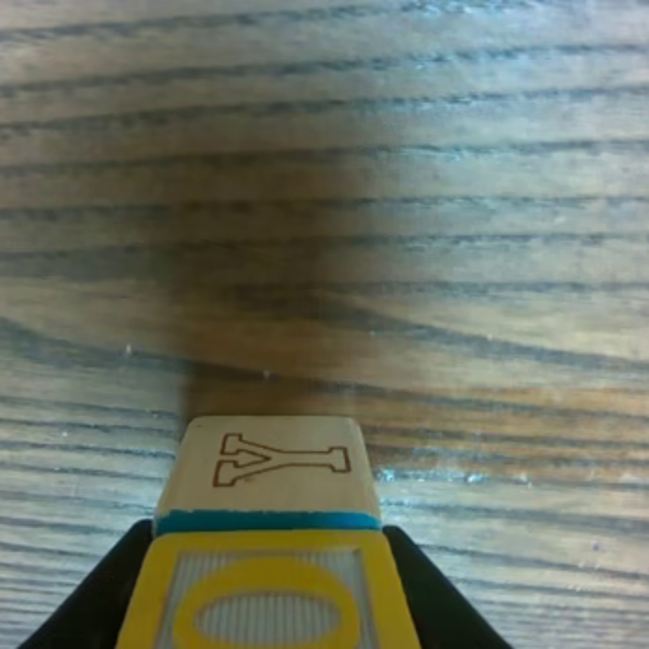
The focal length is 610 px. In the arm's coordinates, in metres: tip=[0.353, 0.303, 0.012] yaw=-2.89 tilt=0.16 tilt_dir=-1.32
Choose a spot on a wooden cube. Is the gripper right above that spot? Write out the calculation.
Wooden cube: pixel (269, 472)
Spot straight below the gripper: (287, 496)
Gap right in the image ≈ -0.003 m
Gap up in the image ≈ 0.015 m
Image right, in the arm's axes = (cos(yaw), sin(yaw)) = (cos(-2.89), sin(-2.89)) = (-0.969, -0.249)
Image up, in the arm's axes = (-sin(yaw), cos(yaw)) = (0.249, -0.969)
Move = gap right · image right + gap up · image up = -0.003 · (-0.969, -0.249) + 0.015 · (0.249, -0.969) = (0.007, -0.014) m
Target = tip + move = (0.353, 0.303) + (0.007, -0.014) = (0.360, 0.289) m
Distance to move = √(0.007² + (-0.014)²) = 0.016 m
Lined up (within 0.02 m)? 0.016 < 0.02, so yes
